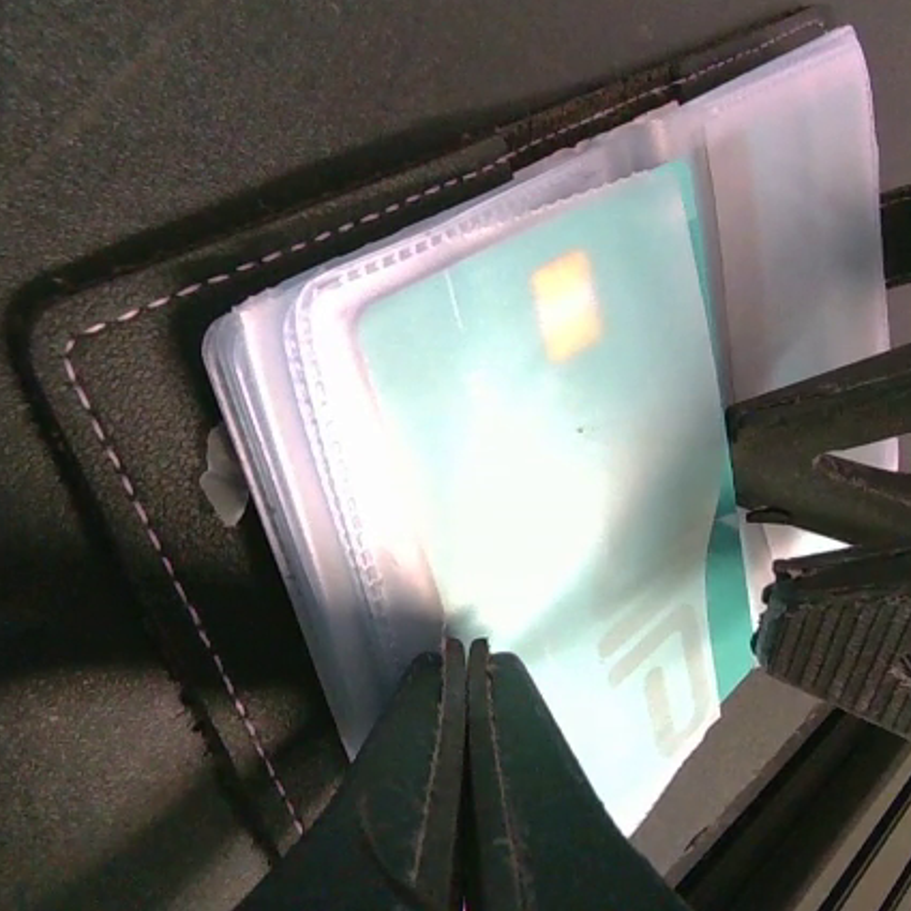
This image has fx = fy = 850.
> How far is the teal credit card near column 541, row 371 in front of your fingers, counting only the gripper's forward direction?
Around 0.7 in.
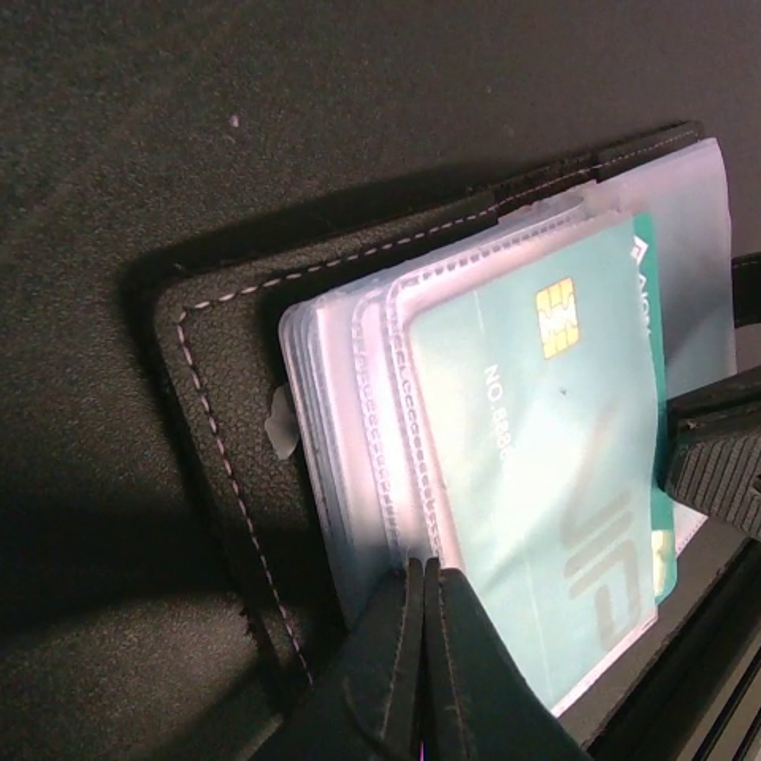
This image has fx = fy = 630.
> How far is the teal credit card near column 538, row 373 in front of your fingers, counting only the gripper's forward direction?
Around 0.9 in.
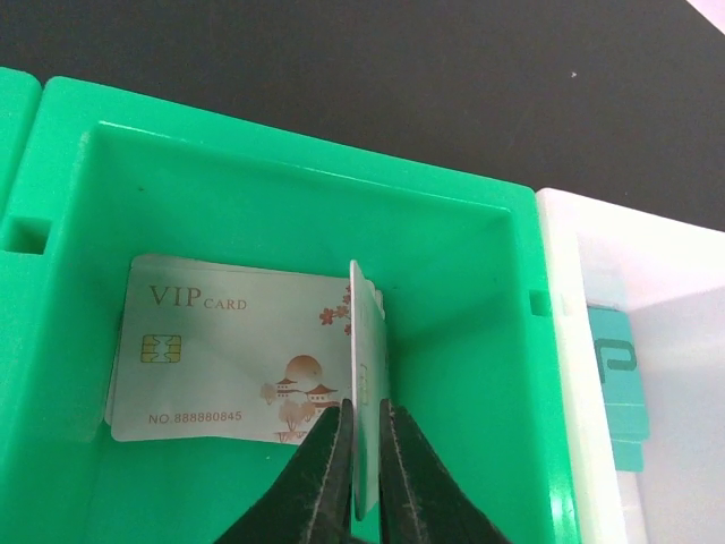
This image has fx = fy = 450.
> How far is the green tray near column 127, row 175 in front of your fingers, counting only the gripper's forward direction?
Around 1.2 in.
